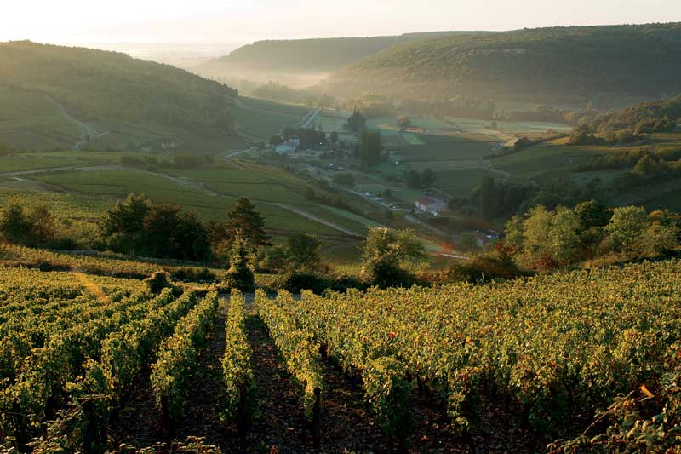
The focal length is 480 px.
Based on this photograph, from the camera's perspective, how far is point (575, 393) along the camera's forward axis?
15250mm

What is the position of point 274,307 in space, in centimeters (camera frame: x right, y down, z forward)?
(-402, 493, 2919)

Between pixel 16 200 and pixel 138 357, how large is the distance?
176ft

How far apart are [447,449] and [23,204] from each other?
70425 millimetres

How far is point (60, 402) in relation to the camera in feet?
54.6

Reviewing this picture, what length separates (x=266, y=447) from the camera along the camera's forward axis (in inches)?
560

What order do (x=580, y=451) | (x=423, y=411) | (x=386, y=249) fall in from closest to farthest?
(x=580, y=451) → (x=423, y=411) → (x=386, y=249)

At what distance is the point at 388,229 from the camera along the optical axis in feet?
189

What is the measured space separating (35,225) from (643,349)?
198 ft

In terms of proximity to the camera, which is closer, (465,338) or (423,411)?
(423,411)

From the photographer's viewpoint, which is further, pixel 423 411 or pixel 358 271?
pixel 358 271

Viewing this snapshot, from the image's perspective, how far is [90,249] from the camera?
5653cm

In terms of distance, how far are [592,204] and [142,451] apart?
69.2 meters

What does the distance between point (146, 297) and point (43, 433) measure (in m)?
19.3

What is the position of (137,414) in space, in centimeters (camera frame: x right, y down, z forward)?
(-690, 636, 1627)

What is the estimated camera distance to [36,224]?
55.6 m

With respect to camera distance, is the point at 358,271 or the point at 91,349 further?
the point at 358,271

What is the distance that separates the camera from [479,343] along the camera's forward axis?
20094 mm

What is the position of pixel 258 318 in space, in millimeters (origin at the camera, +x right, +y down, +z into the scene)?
(-5555, 6160, 32375)

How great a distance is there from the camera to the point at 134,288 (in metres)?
36.5

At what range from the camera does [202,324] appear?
79.5ft

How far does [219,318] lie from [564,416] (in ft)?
77.9

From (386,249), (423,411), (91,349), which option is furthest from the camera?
(386,249)
